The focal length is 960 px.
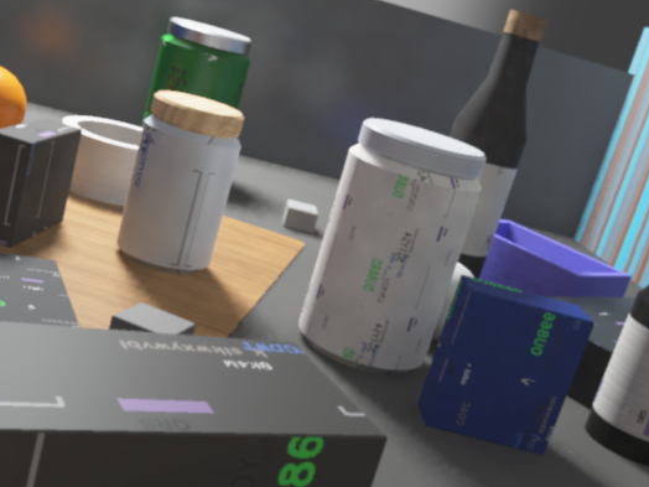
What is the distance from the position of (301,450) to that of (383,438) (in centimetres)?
3.2

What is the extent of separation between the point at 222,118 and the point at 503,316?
0.23 metres

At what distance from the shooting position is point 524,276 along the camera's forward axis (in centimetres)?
79.6

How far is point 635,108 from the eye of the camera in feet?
3.79

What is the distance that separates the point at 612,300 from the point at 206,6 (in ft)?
1.87

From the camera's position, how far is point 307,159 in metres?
1.15

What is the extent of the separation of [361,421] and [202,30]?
24.50 inches

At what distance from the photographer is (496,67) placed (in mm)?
760

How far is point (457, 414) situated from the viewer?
0.52 metres

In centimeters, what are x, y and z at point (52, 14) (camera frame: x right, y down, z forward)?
(-29.8, -25.1, 105.3)

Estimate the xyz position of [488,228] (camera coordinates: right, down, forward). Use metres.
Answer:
(0.132, -0.012, 0.777)

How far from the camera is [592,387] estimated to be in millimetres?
624

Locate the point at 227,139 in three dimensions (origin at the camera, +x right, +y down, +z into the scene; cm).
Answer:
(-6.4, -6.8, 63.1)

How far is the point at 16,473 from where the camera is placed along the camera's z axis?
10.61 inches

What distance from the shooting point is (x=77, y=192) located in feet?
2.52

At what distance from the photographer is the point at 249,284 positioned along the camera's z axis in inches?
26.40
